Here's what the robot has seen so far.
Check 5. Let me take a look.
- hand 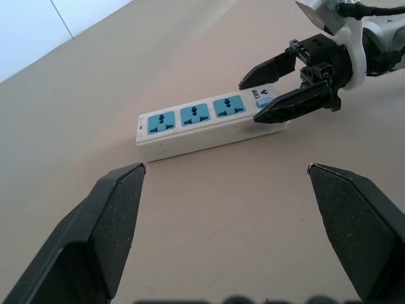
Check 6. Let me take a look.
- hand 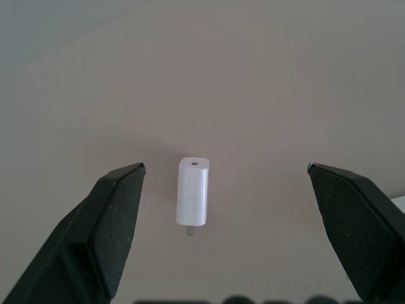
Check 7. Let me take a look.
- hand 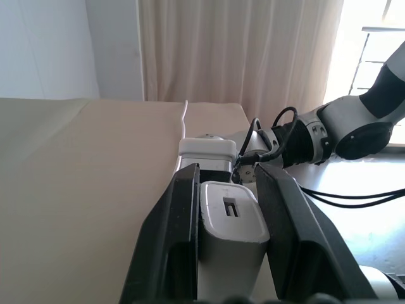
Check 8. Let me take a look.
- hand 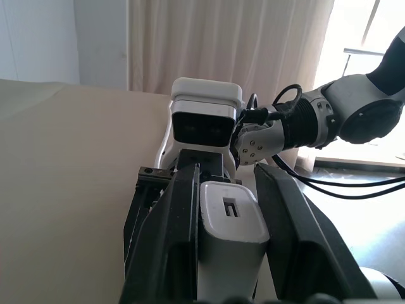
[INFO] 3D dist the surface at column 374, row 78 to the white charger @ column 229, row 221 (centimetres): 27.9
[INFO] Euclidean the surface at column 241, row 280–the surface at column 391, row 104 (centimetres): 26.6
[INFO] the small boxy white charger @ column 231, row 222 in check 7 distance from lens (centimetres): 7.7
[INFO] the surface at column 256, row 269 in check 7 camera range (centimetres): 7.8
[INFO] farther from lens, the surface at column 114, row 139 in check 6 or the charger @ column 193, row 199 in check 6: surface at column 114, row 139 in check 6
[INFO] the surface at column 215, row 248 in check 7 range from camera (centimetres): 7.2
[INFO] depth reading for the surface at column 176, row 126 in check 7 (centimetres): 55.8
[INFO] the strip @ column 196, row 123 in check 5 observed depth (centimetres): 28.7
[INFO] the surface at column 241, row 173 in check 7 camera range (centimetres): 29.8
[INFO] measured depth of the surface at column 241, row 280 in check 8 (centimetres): 7.9
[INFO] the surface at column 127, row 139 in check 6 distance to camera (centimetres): 21.6
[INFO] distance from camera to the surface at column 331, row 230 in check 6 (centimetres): 8.6
